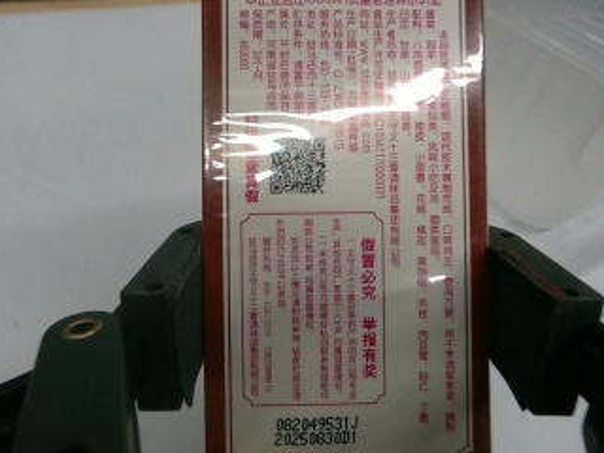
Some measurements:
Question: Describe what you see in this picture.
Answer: A cream package with red-brown edges, covered in red Chinese text and a QR code, sits between two dark gripper jaws above a pale surface.

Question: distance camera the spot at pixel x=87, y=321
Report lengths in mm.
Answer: 66

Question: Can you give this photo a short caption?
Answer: A gripper's dark jaws on either side of a package printed with red Chinese text.

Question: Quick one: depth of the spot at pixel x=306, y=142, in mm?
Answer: 82

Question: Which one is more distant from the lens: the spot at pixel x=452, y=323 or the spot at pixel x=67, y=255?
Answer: spot at pixel x=67, y=255

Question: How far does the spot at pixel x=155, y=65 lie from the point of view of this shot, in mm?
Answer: 296

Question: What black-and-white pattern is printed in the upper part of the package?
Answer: A square QR code

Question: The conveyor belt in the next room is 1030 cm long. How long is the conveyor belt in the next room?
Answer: The conveyor belt is 1030 cm long.

